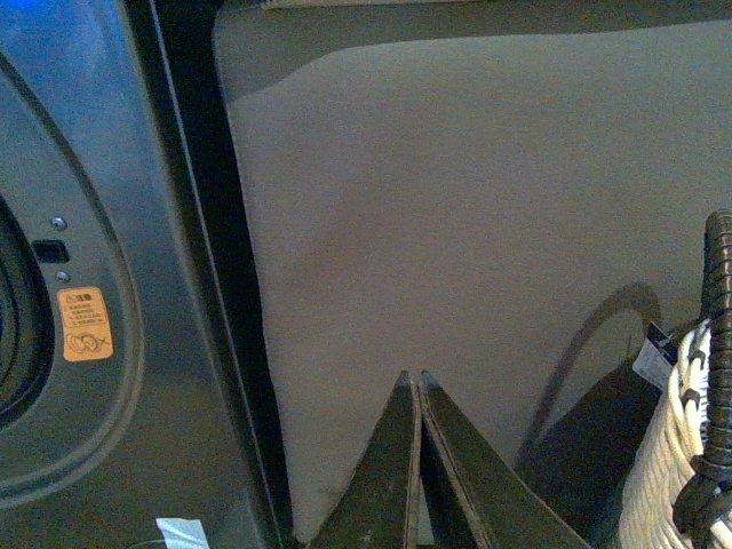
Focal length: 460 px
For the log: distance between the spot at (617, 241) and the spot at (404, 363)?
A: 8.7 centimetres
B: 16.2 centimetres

B

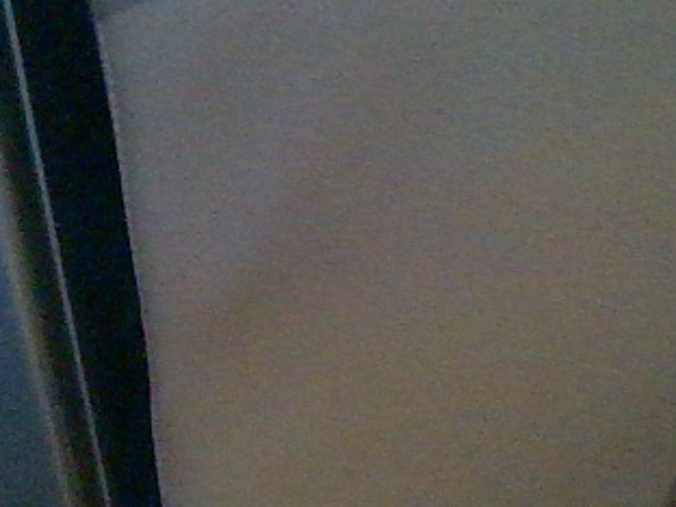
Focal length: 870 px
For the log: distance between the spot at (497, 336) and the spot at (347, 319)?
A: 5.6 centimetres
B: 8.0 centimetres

A

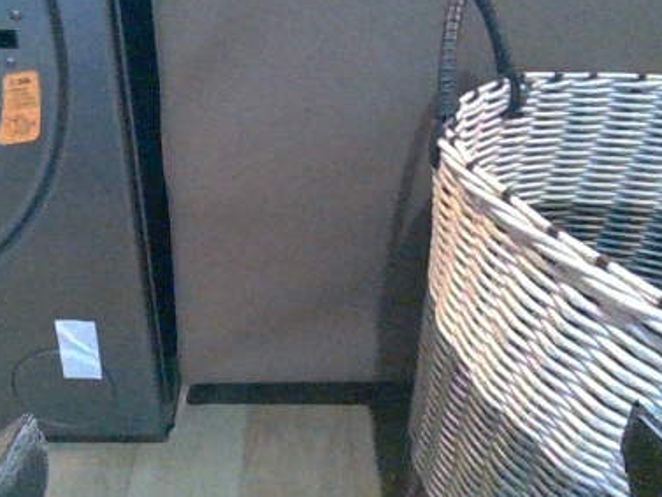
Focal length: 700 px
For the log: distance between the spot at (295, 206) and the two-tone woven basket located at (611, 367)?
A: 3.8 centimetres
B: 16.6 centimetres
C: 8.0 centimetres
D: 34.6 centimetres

D

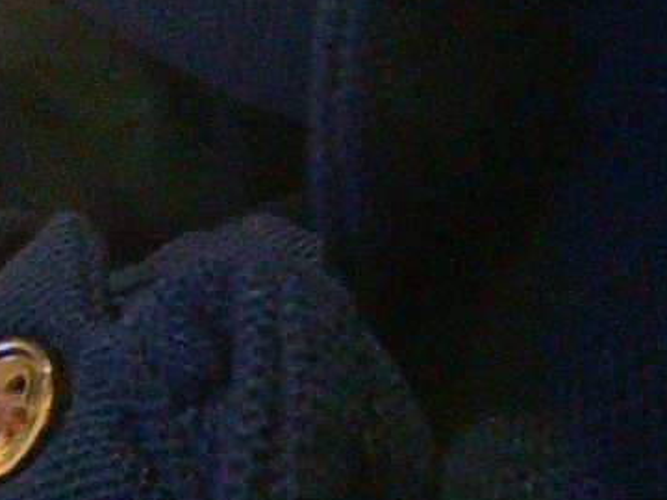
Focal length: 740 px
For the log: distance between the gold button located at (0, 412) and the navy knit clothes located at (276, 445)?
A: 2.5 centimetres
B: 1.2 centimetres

A

